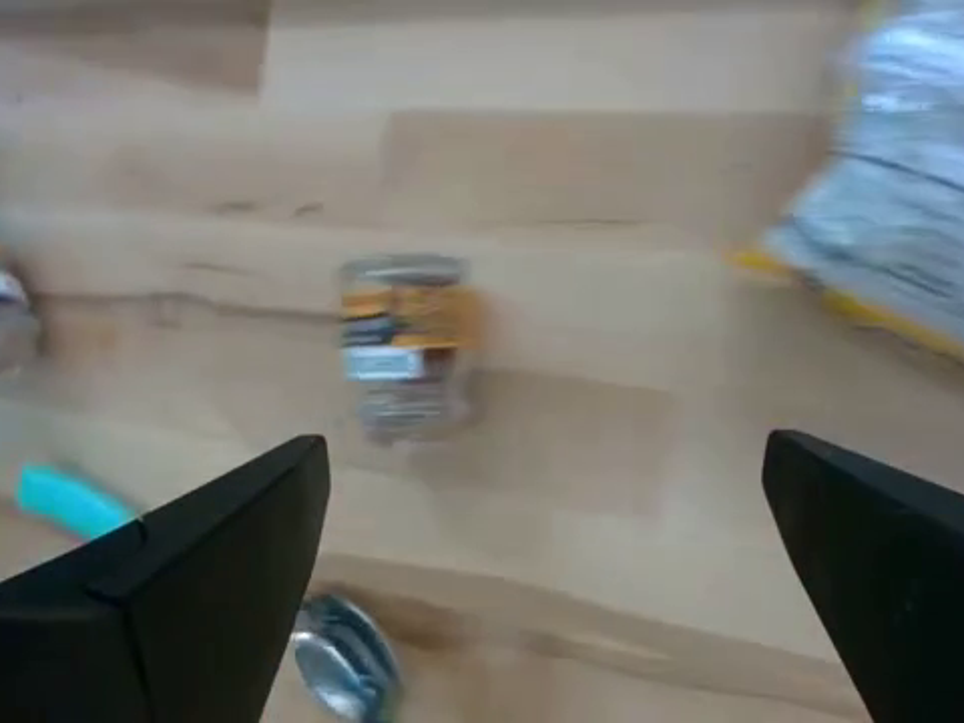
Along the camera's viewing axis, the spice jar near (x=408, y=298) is 20 centimeters out.
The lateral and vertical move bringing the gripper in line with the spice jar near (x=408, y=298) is 4 centimeters left and 0 centimeters up.
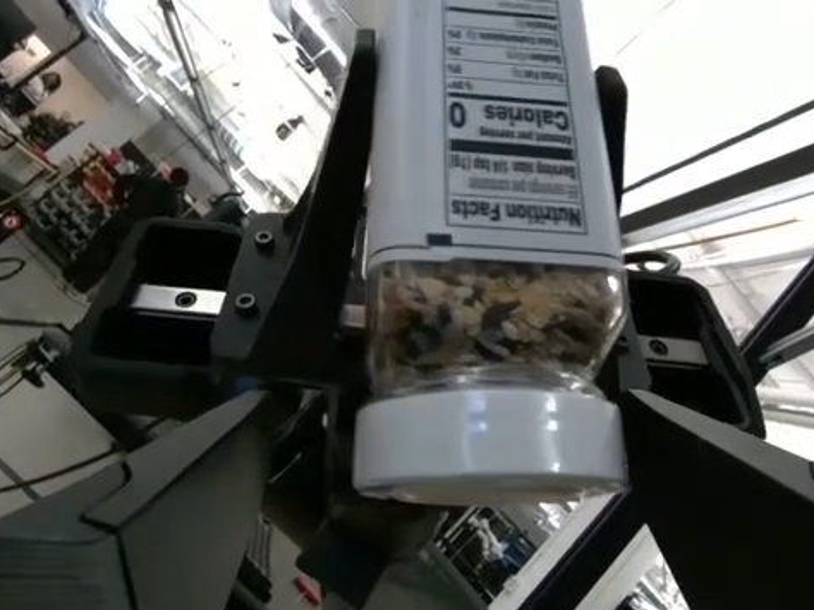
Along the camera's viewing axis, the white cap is 8 centimeters out.
